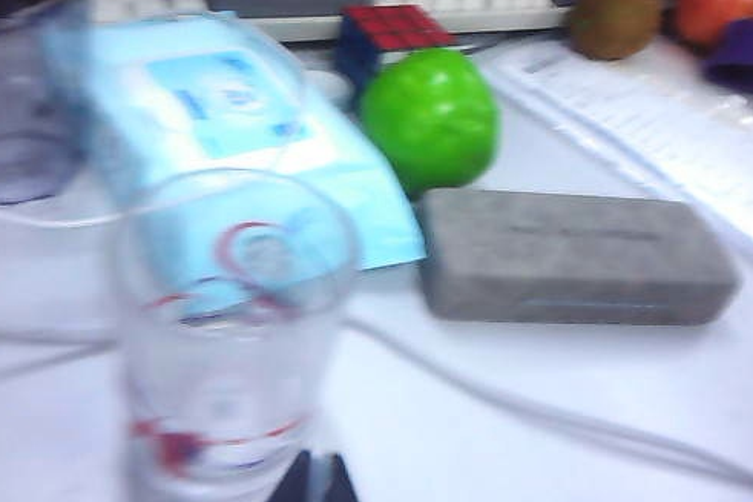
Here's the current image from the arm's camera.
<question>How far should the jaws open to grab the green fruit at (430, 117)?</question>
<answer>Just about 6.4 cm.</answer>
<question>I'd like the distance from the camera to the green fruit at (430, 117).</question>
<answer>The green fruit at (430, 117) sits about 35.5 cm away.</answer>
